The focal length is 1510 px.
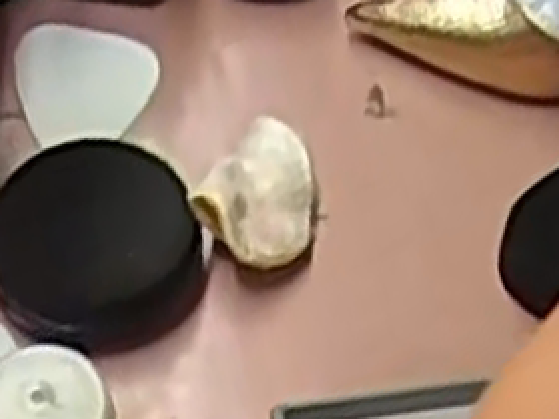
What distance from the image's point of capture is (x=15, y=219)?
65.0 centimetres

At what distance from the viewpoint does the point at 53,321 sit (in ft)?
2.060

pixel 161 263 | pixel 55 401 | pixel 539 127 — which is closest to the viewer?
pixel 55 401

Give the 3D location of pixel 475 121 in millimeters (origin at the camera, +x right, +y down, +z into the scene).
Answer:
(93, -42, 720)

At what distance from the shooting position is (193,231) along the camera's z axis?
0.646m

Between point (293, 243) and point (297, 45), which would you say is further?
point (297, 45)

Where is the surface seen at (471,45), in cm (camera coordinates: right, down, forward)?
(9.1, -7.8, 72.3)

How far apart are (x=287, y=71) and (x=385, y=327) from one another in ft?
0.512

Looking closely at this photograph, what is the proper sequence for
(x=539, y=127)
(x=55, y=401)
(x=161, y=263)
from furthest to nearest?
1. (x=539, y=127)
2. (x=161, y=263)
3. (x=55, y=401)

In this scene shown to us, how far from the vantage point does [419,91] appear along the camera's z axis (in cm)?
73.6

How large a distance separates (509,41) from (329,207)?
11.8cm

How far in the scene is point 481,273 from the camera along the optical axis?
664 mm

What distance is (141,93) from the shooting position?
0.734 m

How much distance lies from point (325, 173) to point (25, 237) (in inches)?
5.69

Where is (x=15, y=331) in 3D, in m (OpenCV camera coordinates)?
(-0.113, 0.052, 0.643)

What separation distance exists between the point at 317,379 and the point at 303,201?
0.273 feet

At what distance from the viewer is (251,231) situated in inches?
25.78

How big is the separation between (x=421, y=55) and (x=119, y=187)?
175 mm

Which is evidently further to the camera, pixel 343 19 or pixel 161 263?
pixel 343 19

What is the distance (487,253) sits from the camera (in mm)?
664

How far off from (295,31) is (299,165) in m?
0.104

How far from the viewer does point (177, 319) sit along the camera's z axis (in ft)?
2.144

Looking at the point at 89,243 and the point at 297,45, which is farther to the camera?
the point at 297,45
